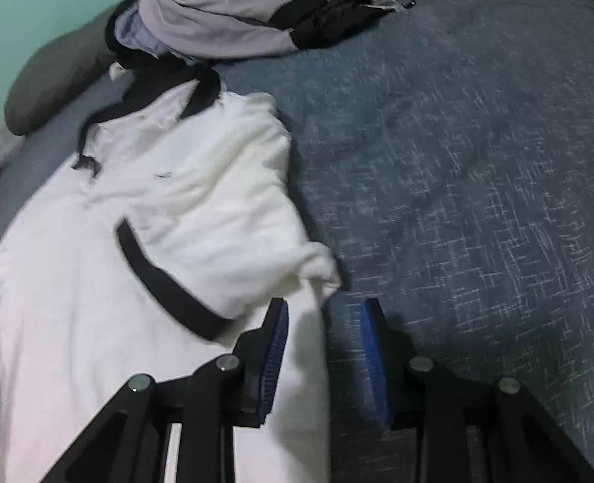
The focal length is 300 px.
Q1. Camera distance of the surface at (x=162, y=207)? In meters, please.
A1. 0.223

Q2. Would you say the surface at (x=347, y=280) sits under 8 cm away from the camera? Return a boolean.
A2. false

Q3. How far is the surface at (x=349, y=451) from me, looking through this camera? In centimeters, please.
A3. 11.6

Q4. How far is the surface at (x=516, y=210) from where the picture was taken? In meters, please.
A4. 0.147

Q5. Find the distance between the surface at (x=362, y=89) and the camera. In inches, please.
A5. 9.7

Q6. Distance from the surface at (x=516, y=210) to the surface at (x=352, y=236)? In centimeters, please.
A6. 10.7

